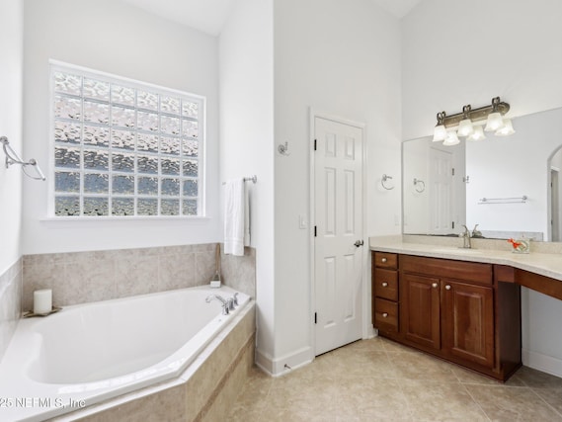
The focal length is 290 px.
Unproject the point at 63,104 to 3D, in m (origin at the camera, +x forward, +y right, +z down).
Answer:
(2.40, -1.75, -0.86)

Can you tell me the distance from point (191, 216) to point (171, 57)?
155 centimetres

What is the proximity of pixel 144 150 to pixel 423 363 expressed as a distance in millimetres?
3047

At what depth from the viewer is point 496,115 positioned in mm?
2371

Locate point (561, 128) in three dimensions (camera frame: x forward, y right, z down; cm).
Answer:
(209, 212, -62)

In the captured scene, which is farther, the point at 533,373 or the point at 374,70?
the point at 374,70

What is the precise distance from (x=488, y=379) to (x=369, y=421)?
1.03 metres

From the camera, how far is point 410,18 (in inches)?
122

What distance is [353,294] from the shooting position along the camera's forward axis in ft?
8.80

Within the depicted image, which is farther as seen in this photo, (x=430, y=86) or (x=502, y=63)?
(x=430, y=86)

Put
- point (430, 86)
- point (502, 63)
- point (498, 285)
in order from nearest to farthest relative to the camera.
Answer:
point (498, 285), point (502, 63), point (430, 86)

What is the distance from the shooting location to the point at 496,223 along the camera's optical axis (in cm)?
245

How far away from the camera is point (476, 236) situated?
2.56 m

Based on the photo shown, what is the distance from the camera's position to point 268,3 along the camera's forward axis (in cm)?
224

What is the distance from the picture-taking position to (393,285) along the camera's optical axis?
8.60 feet

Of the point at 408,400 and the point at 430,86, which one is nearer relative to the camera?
the point at 408,400

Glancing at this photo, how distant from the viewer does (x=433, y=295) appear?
7.58ft

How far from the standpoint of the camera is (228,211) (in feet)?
8.37

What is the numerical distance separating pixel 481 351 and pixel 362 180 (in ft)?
5.40

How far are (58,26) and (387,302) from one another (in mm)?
3606

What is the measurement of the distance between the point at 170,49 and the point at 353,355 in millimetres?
3274

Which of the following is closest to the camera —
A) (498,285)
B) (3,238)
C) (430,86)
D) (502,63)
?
(3,238)

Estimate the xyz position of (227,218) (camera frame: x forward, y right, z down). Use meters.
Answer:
(2.55, -0.46, 0.07)
